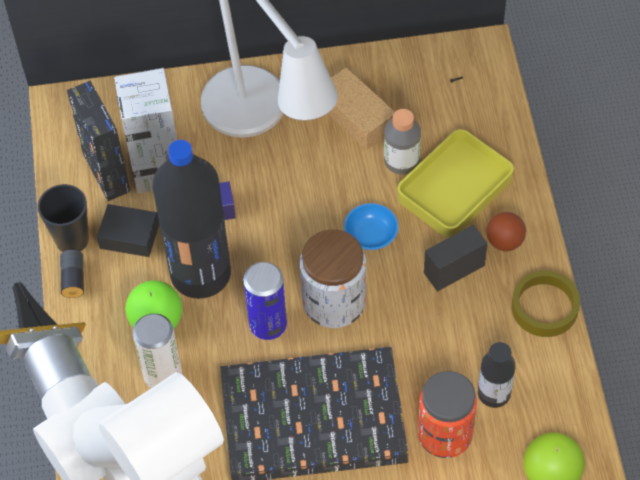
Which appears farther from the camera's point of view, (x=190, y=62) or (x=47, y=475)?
(x=47, y=475)

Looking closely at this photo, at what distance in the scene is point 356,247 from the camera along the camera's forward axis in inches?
89.65

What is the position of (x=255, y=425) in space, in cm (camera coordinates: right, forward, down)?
(-8.6, 225.6, 24.8)

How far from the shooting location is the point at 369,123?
2491mm

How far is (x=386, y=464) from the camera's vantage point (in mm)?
2250

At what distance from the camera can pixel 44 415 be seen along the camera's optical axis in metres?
3.179

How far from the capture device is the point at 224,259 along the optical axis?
2348mm

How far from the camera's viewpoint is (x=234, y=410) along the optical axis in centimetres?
226.8

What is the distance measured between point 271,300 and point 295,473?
23.2 cm

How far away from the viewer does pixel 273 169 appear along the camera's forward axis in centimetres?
250.3

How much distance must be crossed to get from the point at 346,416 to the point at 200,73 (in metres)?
0.637

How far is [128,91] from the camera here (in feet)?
7.698

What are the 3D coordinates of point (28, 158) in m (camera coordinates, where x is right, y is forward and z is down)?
(-0.602, 3.484, -0.168)

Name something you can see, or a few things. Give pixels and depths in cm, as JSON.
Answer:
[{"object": "box", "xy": [128, 230], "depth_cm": 241.4}]

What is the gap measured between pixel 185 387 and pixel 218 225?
0.435 metres

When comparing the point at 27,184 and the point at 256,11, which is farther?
the point at 27,184

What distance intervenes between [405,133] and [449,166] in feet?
0.362

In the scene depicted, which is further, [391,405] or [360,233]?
[360,233]
